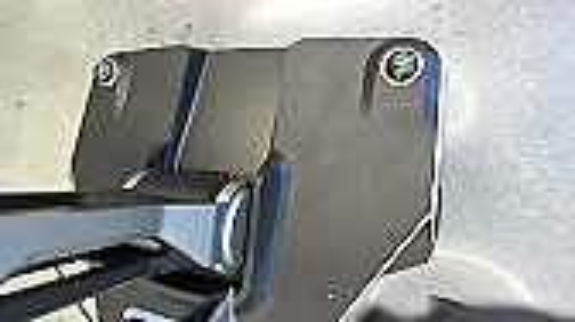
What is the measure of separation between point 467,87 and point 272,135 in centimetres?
43.7

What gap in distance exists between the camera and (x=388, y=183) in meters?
0.402

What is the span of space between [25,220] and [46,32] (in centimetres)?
122.2

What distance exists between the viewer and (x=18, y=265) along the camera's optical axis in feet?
0.628

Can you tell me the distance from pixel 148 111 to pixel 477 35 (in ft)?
2.204

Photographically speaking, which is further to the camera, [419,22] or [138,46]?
[138,46]

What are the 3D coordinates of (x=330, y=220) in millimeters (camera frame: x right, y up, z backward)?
(57, -80, -411)

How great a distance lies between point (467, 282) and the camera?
2.018 feet

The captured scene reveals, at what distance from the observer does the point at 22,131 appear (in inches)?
42.70

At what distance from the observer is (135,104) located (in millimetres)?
574

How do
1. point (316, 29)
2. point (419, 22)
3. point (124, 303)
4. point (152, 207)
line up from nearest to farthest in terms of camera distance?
1. point (152, 207)
2. point (124, 303)
3. point (419, 22)
4. point (316, 29)

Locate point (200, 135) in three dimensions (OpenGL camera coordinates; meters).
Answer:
(-0.154, 0.045, -0.549)

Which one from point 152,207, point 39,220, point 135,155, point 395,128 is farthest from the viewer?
point 135,155

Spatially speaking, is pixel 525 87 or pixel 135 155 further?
pixel 525 87

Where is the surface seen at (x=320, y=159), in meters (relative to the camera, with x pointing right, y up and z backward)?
(0.046, 0.002, -0.433)

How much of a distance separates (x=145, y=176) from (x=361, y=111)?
31.5 cm

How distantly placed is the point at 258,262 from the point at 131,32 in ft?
2.858

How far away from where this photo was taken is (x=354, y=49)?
0.448m

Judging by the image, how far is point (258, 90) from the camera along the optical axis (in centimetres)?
53.8

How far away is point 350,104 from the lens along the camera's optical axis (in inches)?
17.12

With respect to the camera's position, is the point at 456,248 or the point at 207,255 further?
the point at 456,248

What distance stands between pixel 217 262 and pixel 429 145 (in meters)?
0.300

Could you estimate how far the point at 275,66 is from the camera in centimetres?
54.3
